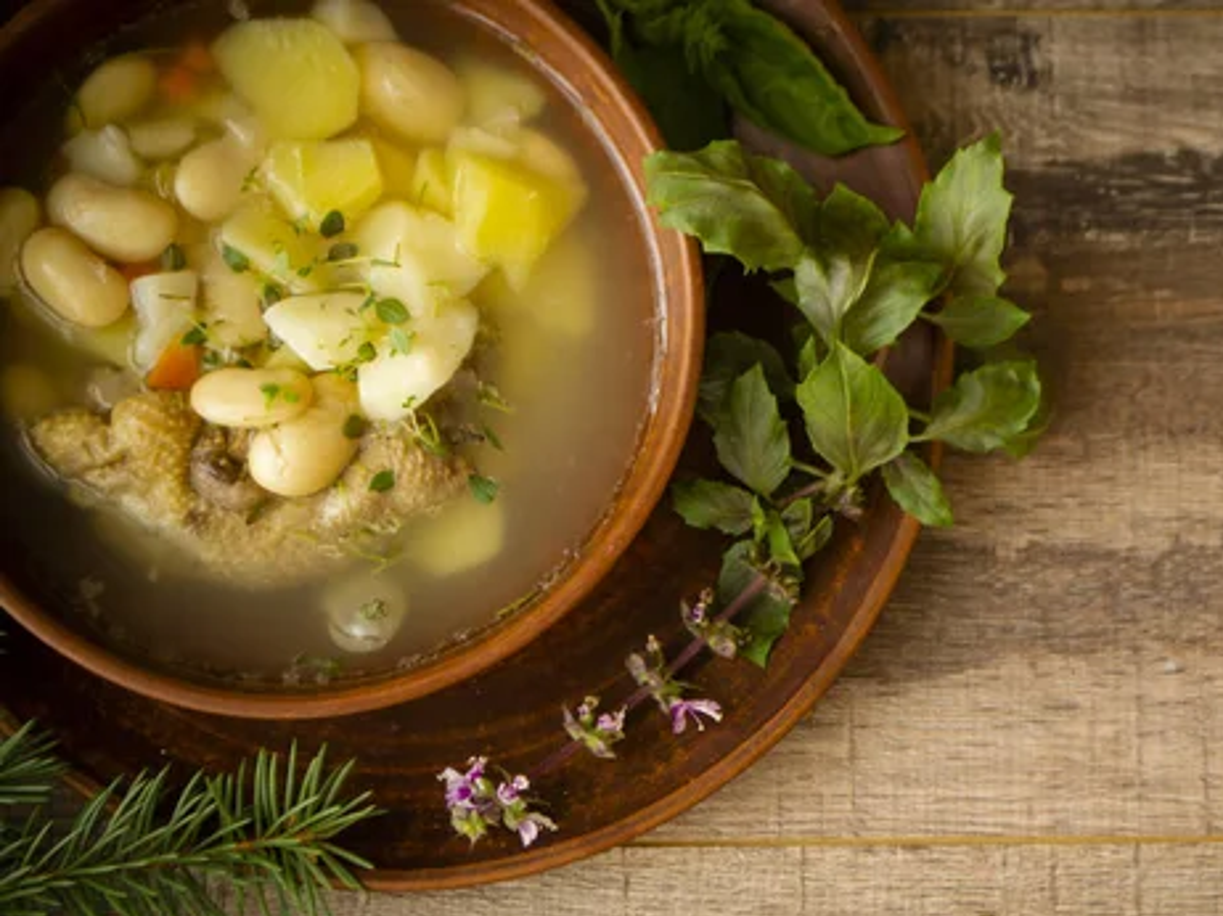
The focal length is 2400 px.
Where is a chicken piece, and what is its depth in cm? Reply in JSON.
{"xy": [210, 493], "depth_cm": 42.9}
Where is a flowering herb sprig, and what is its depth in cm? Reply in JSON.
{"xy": [808, 406], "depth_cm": 42.6}
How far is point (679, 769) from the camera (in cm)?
45.4
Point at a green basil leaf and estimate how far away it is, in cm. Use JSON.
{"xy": [734, 202], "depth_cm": 41.6}
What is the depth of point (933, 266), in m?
0.426
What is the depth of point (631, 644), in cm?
45.6
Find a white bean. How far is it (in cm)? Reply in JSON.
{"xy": [112, 218], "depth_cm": 42.3}
